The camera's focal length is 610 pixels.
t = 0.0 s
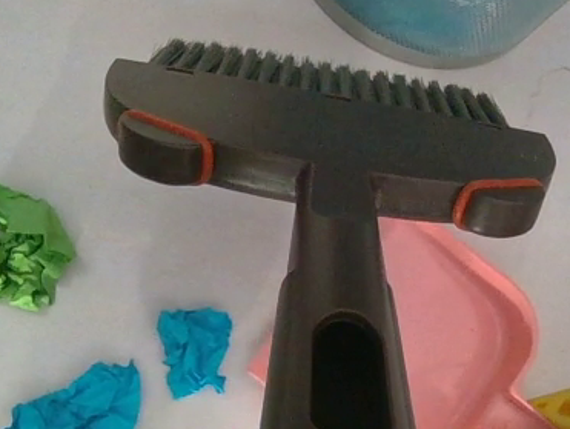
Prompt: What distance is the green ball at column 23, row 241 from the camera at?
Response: Relative to the camera, the green ball at column 23, row 241 sits at a depth of 32.0 cm.

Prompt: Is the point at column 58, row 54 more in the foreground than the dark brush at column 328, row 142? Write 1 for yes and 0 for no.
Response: 0

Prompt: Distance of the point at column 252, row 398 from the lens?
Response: The camera is separated from the point at column 252, row 398 by 34.2 cm.

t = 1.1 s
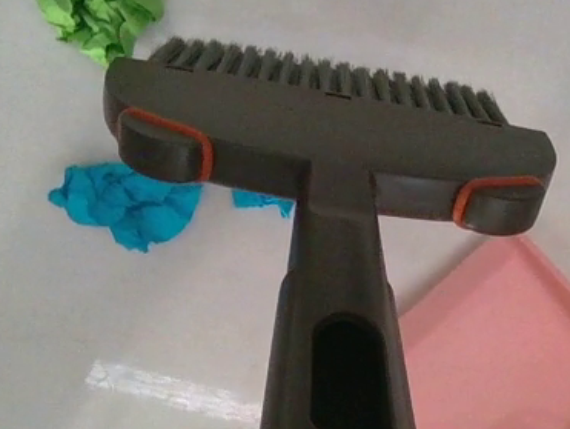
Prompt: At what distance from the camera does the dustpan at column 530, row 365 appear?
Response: The camera sees the dustpan at column 530, row 365 at a depth of 32.1 cm.

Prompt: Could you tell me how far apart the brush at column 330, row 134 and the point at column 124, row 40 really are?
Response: The direct distance between the brush at column 330, row 134 and the point at column 124, row 40 works out to 15.3 cm.

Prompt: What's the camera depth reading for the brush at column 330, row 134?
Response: From the viewpoint of this photo, the brush at column 330, row 134 is 17.1 cm away.

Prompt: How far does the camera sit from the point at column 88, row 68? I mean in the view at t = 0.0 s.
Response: The picture puts the point at column 88, row 68 at a depth of 37.9 cm.

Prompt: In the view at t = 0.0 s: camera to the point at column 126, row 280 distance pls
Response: The scene depth at the point at column 126, row 280 is 34.8 cm.

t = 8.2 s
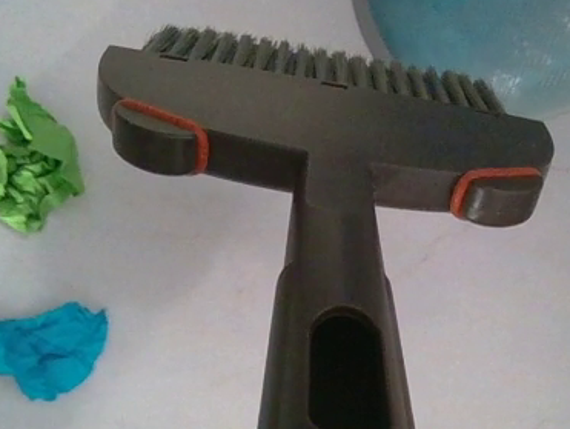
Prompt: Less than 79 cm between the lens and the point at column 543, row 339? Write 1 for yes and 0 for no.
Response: 1

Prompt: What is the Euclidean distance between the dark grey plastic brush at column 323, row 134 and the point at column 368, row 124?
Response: The 3D distance between the dark grey plastic brush at column 323, row 134 and the point at column 368, row 124 comes to 1.6 cm.

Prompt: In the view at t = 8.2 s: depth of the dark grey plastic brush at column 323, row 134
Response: The camera sees the dark grey plastic brush at column 323, row 134 at a depth of 17.2 cm.

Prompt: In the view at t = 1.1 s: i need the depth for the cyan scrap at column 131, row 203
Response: The distance between the lens and the cyan scrap at column 131, row 203 is 29.0 cm.

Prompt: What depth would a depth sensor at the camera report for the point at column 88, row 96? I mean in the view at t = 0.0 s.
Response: The estimated depth of the point at column 88, row 96 from the camera is 37.4 cm.

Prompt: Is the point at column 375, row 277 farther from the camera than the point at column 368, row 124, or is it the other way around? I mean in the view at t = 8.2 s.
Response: Of the point at column 375, row 277 and the point at column 368, row 124, the more remote from the camera is the point at column 368, row 124.

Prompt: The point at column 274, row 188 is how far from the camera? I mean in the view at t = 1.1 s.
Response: The z-distance from the camera to the point at column 274, row 188 is 16.6 cm.

